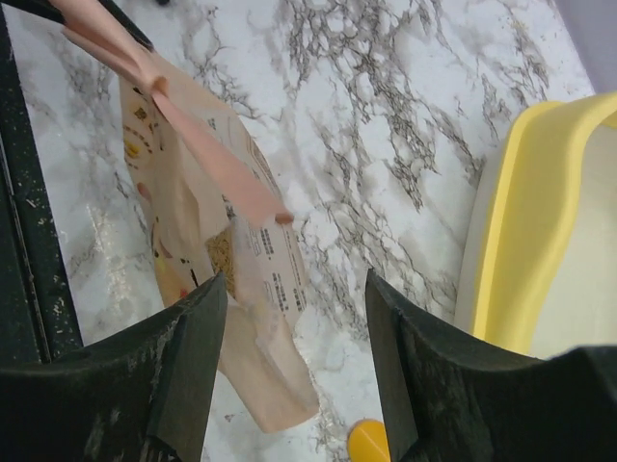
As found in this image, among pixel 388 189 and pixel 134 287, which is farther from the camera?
pixel 388 189

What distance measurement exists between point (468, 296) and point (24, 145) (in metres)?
0.475

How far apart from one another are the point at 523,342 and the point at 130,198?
0.395 metres

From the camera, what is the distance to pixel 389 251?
1.410ft

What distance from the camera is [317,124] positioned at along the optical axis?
442 millimetres

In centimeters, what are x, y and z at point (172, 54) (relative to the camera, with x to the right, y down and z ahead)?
(-15.7, -20.2, 42.3)

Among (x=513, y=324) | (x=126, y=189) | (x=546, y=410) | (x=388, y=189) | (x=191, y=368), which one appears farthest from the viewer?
(x=388, y=189)

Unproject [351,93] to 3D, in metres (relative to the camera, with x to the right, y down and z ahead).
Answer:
(0.049, -0.169, 0.458)

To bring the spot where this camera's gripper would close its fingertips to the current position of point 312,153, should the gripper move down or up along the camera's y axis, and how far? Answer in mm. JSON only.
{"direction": "up", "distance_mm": 111}

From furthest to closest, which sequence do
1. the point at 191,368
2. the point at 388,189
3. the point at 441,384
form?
the point at 388,189
the point at 191,368
the point at 441,384

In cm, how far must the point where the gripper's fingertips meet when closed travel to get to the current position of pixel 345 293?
26.9

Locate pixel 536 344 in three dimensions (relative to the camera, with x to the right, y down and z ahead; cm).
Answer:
(26.3, 13.0, 43.7)

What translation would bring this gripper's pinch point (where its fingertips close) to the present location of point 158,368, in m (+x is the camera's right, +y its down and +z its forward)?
(-0.027, 0.010, -0.067)

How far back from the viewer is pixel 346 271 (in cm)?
41.6

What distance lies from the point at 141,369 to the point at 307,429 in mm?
350

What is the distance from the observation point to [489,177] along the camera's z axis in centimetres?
42.1

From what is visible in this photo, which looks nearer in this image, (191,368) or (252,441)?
(191,368)

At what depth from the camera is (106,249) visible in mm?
373

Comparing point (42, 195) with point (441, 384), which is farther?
point (42, 195)

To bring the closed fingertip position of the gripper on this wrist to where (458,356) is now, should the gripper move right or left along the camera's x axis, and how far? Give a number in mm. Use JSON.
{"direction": "right", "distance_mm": 33}

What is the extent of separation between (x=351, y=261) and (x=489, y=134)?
254mm

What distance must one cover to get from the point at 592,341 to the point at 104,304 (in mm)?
551

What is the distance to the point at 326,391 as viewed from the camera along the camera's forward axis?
388 millimetres

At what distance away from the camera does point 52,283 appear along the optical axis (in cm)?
36.1

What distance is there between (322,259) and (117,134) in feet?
0.837

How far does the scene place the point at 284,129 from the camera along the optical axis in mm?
433

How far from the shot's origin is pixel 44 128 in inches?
15.07
